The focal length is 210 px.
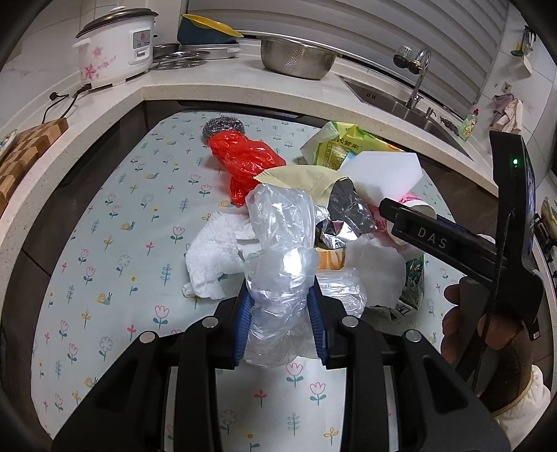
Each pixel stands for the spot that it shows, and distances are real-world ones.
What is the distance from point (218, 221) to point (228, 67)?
0.567 meters

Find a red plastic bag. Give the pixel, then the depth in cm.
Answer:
(244,160), 24.1 cm

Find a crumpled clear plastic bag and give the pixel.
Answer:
(282, 243)

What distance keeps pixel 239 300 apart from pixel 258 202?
0.208ft

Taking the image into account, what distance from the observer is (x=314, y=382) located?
15.7 centimetres

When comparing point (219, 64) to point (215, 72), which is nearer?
point (215, 72)

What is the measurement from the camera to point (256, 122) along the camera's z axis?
0.432m

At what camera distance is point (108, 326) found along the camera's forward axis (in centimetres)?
14.5

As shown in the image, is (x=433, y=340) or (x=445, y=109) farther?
(x=445, y=109)

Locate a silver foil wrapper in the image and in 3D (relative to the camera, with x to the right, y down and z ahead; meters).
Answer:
[345, 216], at (0.064, -0.009, 0.201)

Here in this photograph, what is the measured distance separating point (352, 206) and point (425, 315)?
181 millimetres

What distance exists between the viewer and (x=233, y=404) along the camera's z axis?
0.134 m

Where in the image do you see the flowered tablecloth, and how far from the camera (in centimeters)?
(115, 243), 20.3 centimeters

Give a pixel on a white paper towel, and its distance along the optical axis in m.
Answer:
(216, 257), 0.198 m

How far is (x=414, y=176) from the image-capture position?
18.2 cm

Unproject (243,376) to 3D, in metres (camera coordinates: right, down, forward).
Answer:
(-0.032, 0.132, 0.153)

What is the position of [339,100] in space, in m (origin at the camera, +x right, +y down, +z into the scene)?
(0.148, -0.311, 0.451)

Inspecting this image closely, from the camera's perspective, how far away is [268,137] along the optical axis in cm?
39.6

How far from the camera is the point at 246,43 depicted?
696 millimetres

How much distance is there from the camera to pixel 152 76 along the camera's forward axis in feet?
1.338

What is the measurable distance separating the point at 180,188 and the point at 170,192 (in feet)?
0.054

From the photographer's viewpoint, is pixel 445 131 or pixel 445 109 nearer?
pixel 445 131
